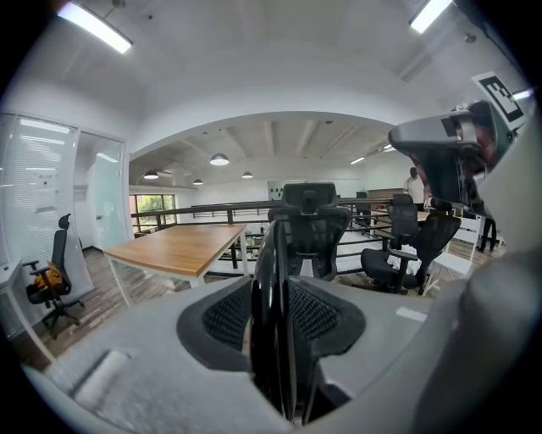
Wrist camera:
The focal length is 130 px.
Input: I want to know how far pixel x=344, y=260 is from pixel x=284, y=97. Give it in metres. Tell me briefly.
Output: As the crow flies, pixel x=344, y=260 to pixel x=284, y=97 is 2.45 m.
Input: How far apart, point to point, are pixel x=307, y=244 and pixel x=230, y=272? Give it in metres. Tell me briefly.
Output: A straight line from pixel x=307, y=244 to pixel x=230, y=272 would be 1.27 m long.
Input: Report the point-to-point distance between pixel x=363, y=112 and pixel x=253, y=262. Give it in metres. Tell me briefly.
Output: Measured in 3D, the distance from pixel x=363, y=112 to pixel x=253, y=262 is 2.71 m.
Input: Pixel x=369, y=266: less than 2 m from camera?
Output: Yep.
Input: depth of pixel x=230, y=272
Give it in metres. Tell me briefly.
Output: Pixel x=230, y=272 sits 1.64 m from the camera.
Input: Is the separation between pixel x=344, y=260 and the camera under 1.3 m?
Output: Nope.
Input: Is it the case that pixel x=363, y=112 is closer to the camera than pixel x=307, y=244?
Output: Nope.
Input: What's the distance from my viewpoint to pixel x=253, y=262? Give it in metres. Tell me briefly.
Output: The estimated depth of pixel x=253, y=262 from the camera is 1.74 m.
